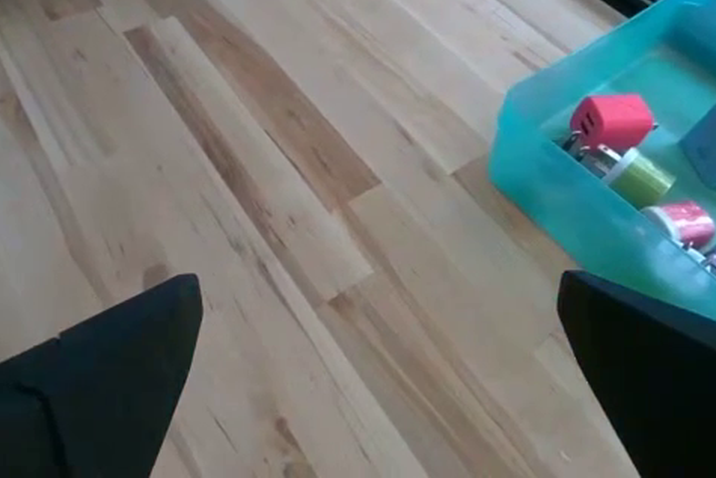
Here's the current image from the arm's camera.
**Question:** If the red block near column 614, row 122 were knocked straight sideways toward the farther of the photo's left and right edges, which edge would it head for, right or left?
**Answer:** Left

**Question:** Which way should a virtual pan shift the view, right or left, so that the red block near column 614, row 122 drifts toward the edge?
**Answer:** Left

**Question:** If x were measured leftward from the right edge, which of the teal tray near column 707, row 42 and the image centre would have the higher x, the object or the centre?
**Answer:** The centre

